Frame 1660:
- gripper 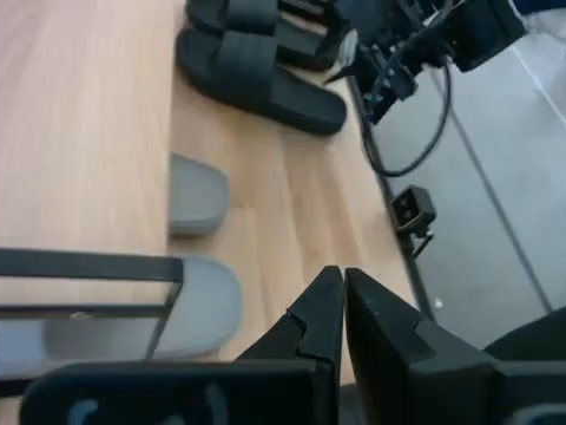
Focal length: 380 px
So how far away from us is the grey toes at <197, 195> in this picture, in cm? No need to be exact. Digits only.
36
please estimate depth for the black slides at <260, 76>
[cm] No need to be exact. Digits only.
45
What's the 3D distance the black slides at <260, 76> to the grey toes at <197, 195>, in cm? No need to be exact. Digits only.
18
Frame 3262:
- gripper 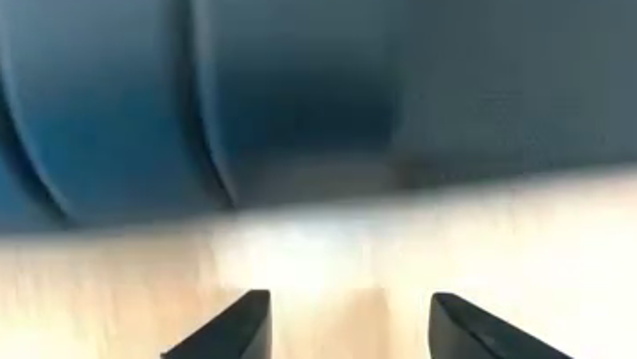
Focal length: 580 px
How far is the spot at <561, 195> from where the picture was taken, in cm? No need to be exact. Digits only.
30
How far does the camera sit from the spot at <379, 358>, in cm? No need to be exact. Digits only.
27
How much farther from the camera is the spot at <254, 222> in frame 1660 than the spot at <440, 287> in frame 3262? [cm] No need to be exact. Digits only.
12
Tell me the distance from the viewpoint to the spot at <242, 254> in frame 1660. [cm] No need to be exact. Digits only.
37
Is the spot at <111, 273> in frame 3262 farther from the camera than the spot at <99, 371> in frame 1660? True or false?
true
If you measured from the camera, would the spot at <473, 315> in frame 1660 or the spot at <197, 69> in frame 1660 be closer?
spot at <197, 69> in frame 1660
